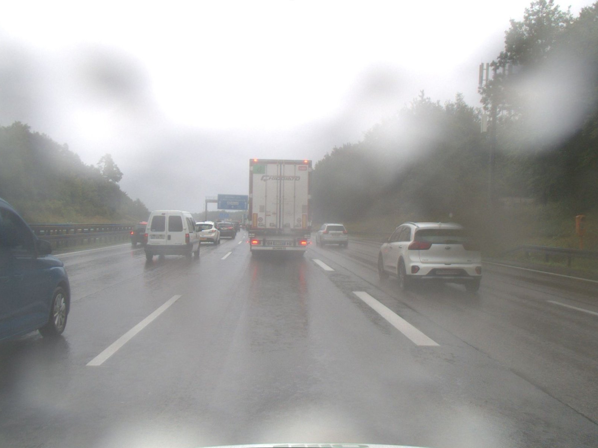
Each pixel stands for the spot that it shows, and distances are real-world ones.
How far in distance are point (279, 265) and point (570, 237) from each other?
49.3ft

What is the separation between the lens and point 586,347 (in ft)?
25.0

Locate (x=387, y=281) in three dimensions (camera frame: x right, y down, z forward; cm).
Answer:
(185, 114, 1265)

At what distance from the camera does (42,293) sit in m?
7.10

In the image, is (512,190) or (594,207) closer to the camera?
(594,207)

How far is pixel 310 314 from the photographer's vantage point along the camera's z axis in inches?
978

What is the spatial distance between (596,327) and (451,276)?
399 cm

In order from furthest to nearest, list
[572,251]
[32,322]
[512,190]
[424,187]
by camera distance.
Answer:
[512,190] > [424,187] > [572,251] > [32,322]

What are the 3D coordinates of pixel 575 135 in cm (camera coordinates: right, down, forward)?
(1685, -517, 3710)

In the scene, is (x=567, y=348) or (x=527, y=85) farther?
(x=527, y=85)

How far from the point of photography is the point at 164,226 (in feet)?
74.9

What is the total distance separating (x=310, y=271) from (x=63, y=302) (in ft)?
56.7

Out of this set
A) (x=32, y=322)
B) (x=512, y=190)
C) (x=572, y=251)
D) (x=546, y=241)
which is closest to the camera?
(x=32, y=322)

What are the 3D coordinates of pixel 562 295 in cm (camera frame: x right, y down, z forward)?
(585, 151, 1351)

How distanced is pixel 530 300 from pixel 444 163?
61711mm

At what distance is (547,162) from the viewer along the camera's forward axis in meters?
38.2

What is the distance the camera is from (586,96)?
33350 millimetres

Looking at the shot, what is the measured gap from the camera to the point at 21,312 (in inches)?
257

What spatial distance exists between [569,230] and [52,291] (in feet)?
93.8

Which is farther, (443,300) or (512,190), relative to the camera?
(512,190)

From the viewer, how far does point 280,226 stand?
24.9 m

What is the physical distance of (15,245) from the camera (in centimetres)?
656

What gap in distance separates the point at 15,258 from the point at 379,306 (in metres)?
6.65
